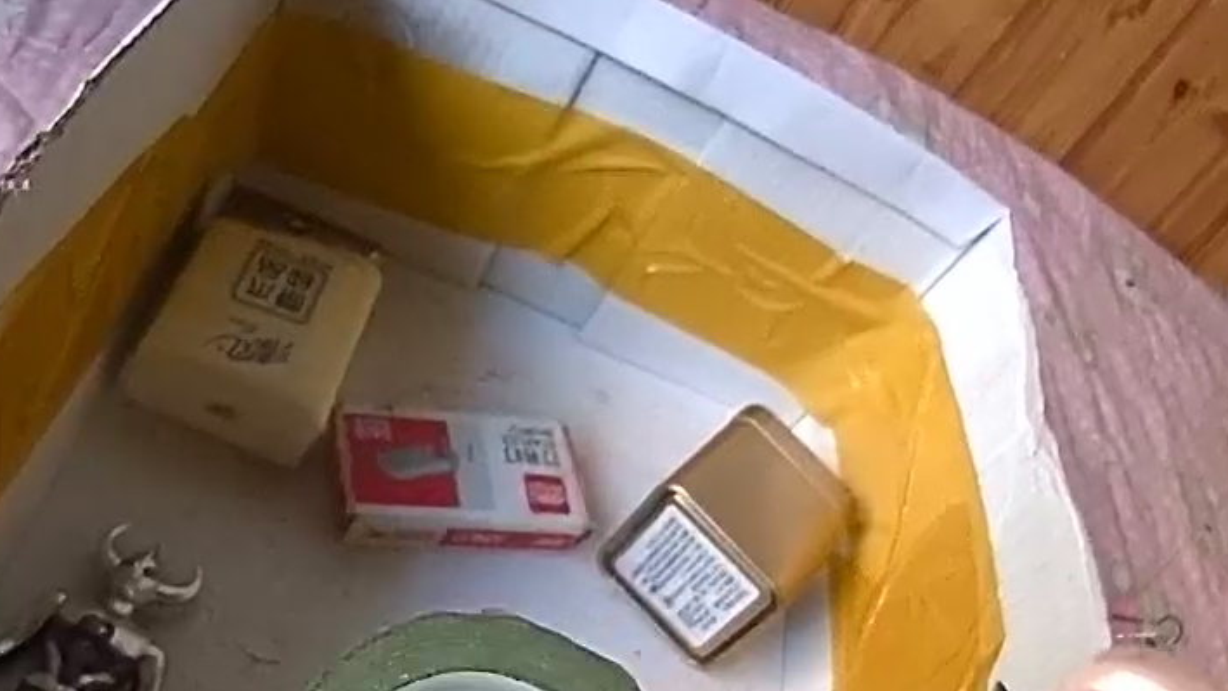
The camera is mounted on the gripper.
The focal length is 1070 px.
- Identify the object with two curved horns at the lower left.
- It is a small horned figurine.
- I want to know how far the gold tin located at column 728, row 537 is from the red staple box located at column 456, row 477. (in cm)
- Approx. 7.4cm
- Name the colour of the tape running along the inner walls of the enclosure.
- Golden yellow
- Please tell me how long the gold tin located at column 728, row 537 is. (in cm)
- Approx. 6.6cm
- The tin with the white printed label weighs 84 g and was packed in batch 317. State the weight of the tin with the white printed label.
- The tin weighs 84 g.
- With the gripper opened to 10cm, will the gold tin located at column 728, row 537 fit between the fingers?
- Yep
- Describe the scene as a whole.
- A shallow white cardboard enclosure with yellow tape along its inner walls holds several small items, including a pale yellow block-shaped pack, a red and white box, a metallic tin and a horned figurine. Part of a green rounded object shows at the bottom edge. The enclosure rests on a pinkish surface, with wooden planks visible beyond it.
- Please tell me the depth of the red staple box located at column 456, row 477 as seen from the camera. (in cm)
- Approx. 28.9cm
